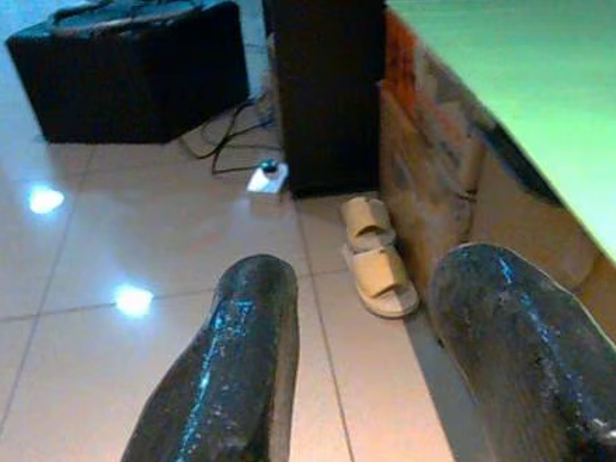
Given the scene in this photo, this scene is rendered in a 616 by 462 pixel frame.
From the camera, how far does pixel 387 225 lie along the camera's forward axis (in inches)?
45.06

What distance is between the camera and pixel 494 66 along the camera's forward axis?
20.27 inches

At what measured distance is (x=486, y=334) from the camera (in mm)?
82

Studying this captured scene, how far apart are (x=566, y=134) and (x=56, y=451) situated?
0.817 metres

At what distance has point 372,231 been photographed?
3.712 ft

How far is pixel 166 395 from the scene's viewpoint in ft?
0.217

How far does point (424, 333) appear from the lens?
0.983 meters

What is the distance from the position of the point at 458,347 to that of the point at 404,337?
0.909 meters

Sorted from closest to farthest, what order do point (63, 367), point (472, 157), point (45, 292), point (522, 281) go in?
point (522, 281)
point (472, 157)
point (63, 367)
point (45, 292)

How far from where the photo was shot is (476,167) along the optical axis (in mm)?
766

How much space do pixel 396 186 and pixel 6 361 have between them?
75.4 centimetres

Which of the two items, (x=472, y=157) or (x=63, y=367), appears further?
(x=63, y=367)

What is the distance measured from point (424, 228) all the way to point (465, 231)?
0.467 ft

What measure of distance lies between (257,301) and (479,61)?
0.507 m

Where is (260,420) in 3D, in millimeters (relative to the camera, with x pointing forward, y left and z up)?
(61, 5, -20)

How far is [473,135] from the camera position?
75.0cm

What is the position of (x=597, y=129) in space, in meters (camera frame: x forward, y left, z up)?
(0.415, -0.214, 0.075)

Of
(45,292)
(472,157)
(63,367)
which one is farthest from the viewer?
(45,292)

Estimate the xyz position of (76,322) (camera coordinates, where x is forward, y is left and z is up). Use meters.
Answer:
(1.060, 0.421, -0.167)

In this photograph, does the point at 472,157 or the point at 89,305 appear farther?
the point at 89,305

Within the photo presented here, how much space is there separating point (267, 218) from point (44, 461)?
632 millimetres

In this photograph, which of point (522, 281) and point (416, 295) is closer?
point (522, 281)

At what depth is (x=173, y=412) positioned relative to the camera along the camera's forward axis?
0.063m
